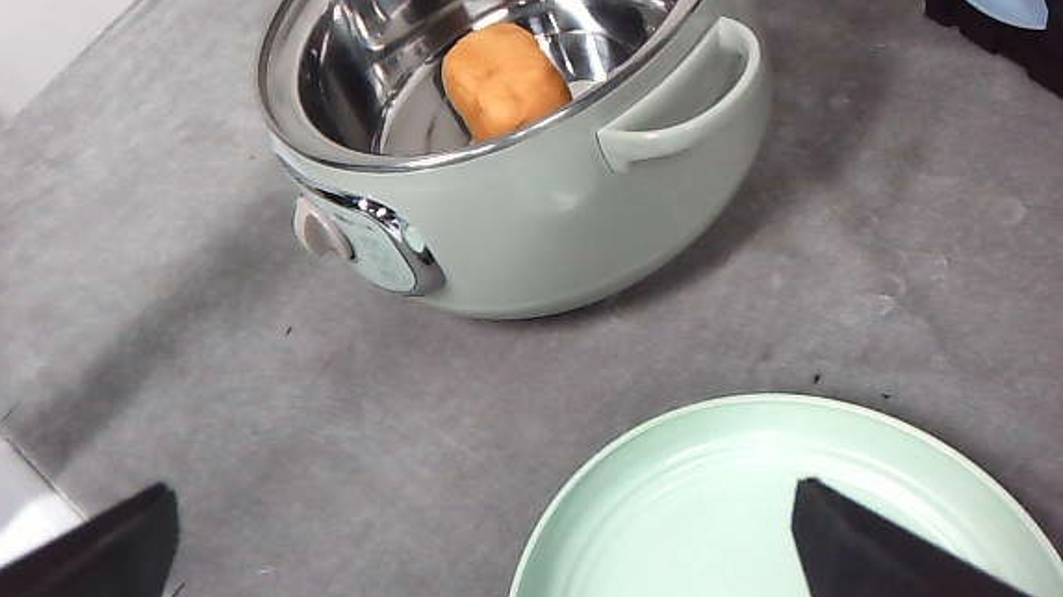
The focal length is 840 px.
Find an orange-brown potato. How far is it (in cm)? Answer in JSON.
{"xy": [499, 78], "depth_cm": 41.2}
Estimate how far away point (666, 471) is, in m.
0.355
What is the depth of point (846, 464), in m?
0.331
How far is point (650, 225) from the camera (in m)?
0.373
